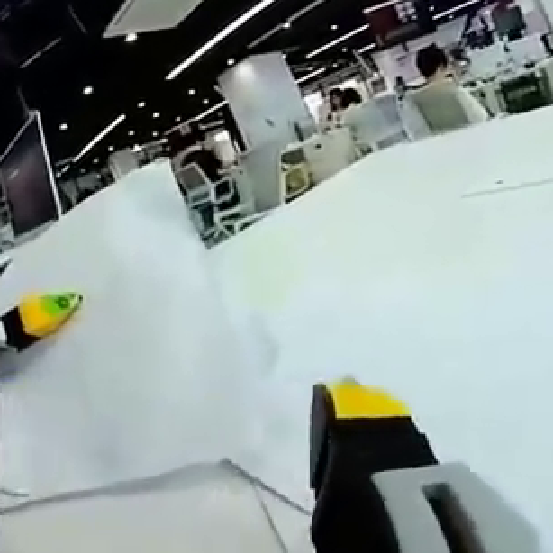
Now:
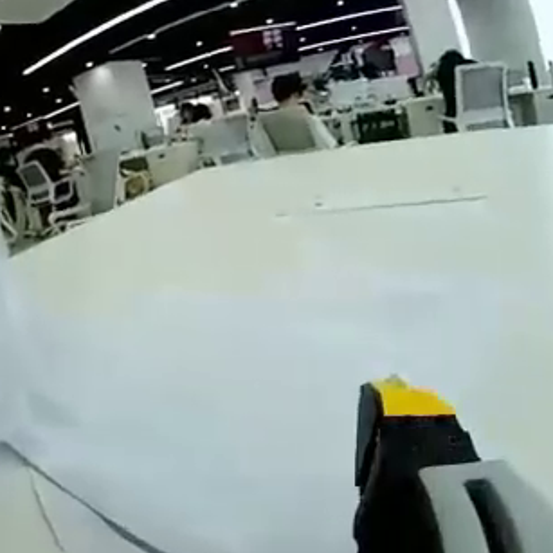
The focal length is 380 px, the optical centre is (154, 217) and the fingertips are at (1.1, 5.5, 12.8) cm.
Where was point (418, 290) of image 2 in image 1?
out of view
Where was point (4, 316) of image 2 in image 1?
[222, 320]
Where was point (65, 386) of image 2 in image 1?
[289, 392]
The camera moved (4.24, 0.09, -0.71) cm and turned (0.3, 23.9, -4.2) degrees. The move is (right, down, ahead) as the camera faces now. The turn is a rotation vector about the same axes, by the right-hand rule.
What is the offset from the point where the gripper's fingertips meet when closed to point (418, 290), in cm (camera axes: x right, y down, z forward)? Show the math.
Match in image 1: out of view, so can't triangulate
Depth by eye ≈ 22.4 cm
Right of the camera ≈ 19.2 cm
Down from the camera ≈ 5.3 cm
From the fingertips = (right, down, depth) − fingertips = (19.2, 5.3, 22.4) − (1.1, 5.5, 12.8) = (18.1, -0.2, 9.6) cm
Between the fingers? no
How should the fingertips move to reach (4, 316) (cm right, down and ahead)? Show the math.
Match in image 1: (222, 320)
Lens distortion: too large to triangulate
Depth by eye ≈ 23.3 cm
Right of the camera ≈ -9.9 cm
Down from the camera ≈ 6.5 cm
From the fingertips = (right, down, depth) − fingertips = (-9.9, 6.5, 23.3) − (1.1, 5.5, 12.8) = (-11.0, 1.0, 10.5) cm
Between the fingers? no
